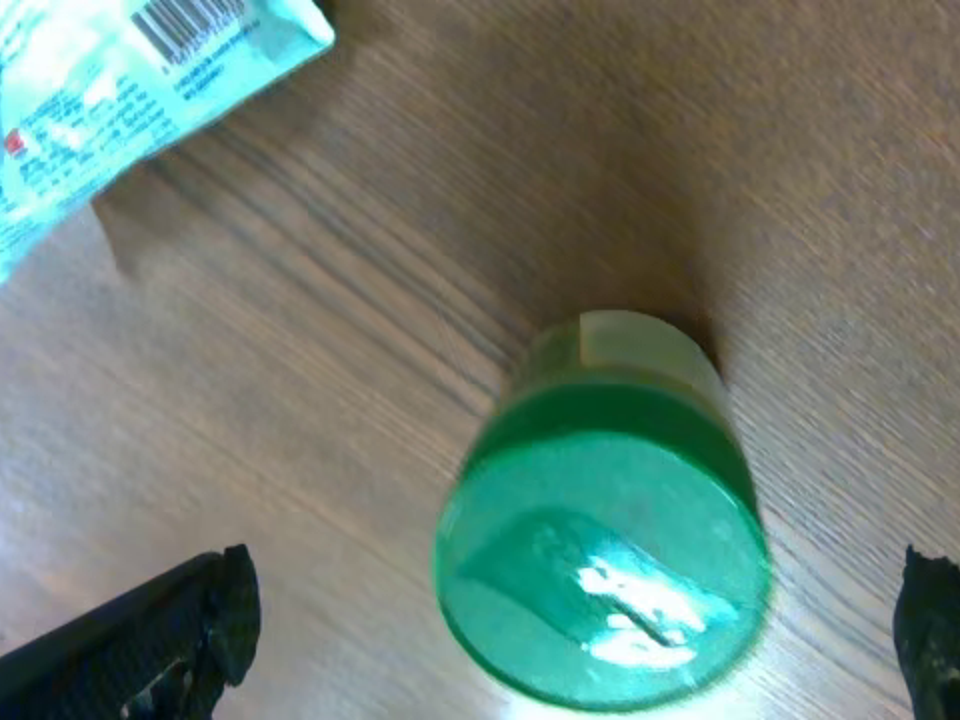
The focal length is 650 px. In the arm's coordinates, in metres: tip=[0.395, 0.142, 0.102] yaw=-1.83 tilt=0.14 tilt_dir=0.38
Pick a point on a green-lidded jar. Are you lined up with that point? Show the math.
Green-lidded jar: pixel (601, 553)
Going straight down, the gripper lands at: (569, 507)
Error right in the picture ≈ 0.006 m
Error up in the picture ≈ -0.009 m
Picture right, in the arm's axes = (cos(yaw), sin(yaw)) = (cos(-1.83), sin(-1.83)) = (-0.256, -0.967)
Picture up, in the arm's axes = (-sin(yaw), cos(yaw)) = (0.967, -0.256)
Move = error right × picture right + error up × picture up = 0.006 × (-0.256, -0.967) + (-0.009) × (0.967, -0.256) = (-0.010, -0.003) m
New position = tip + move = (0.395, 0.142) + (-0.010, -0.003) = (0.385, 0.139) m
Length of the move = √((-0.010)² + (-0.003)²) = 0.010 m
Lined up (within 0.02 m)? 0.010 < 0.02, so yes
